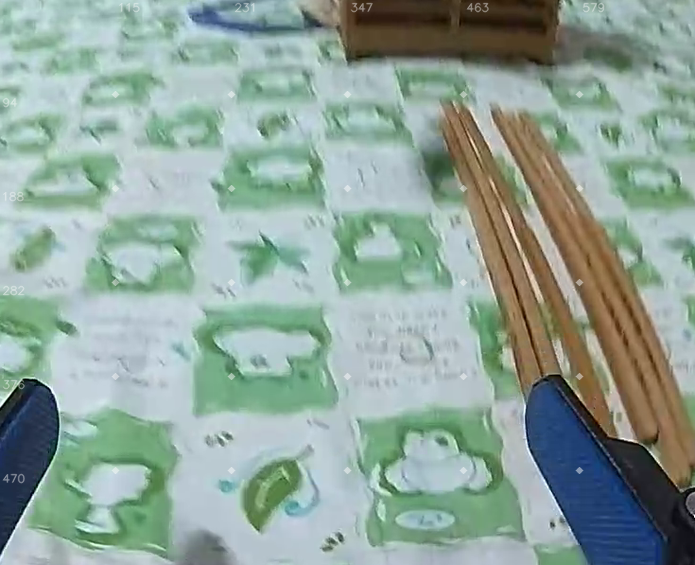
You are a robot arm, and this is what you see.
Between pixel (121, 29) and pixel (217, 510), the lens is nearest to pixel (217, 510).
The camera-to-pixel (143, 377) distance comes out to 17.7 cm.
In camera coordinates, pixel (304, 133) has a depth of 28.3 cm.
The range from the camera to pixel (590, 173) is 27.0 cm.
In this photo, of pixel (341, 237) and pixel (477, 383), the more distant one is pixel (341, 237).
